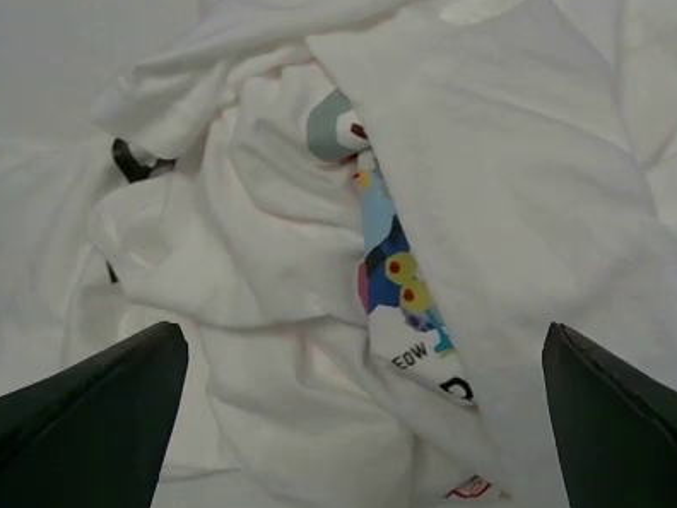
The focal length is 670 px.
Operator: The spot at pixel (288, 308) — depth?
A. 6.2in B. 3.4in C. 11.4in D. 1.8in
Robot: C
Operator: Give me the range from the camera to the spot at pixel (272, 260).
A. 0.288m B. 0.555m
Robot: A
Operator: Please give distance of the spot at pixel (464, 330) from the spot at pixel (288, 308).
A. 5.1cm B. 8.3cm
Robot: B
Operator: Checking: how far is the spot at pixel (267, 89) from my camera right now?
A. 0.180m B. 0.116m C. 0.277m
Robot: C
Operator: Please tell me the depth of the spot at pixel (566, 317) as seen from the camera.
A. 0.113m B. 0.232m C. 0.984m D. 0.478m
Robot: B
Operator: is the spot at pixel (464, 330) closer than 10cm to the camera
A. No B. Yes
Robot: A
